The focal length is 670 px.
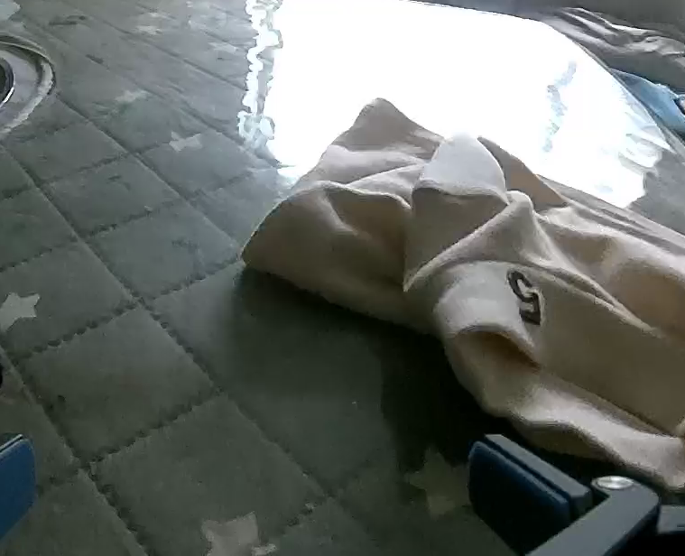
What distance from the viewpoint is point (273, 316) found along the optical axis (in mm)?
250

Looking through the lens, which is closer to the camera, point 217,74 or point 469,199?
point 469,199

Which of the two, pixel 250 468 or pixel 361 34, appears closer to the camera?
pixel 250 468

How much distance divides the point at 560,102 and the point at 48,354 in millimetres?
429

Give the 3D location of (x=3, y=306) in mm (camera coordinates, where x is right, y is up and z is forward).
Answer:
(-127, -11, 230)

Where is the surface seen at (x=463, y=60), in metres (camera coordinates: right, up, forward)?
(0.105, 0.182, 0.540)

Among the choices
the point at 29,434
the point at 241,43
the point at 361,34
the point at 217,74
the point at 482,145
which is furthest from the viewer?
the point at 361,34

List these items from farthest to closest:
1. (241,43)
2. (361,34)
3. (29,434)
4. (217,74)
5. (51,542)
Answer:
(361,34), (241,43), (217,74), (29,434), (51,542)

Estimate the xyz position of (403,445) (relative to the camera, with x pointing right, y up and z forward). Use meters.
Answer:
(0.020, -0.054, 0.212)

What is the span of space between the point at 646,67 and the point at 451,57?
4.873ft

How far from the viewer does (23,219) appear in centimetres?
27.5

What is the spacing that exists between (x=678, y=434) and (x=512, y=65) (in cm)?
42.7

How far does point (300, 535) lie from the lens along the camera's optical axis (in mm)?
180

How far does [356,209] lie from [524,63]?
0.378 m

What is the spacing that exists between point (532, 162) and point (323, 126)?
5.12 inches

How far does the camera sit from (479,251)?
0.222 m

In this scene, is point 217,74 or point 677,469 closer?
point 677,469

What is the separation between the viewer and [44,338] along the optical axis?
221 millimetres

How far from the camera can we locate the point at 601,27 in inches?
69.07

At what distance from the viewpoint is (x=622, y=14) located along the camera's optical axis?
5.905 ft

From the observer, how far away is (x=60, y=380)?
0.680 ft

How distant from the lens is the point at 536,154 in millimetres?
410

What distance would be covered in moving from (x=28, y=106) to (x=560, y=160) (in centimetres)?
33.4
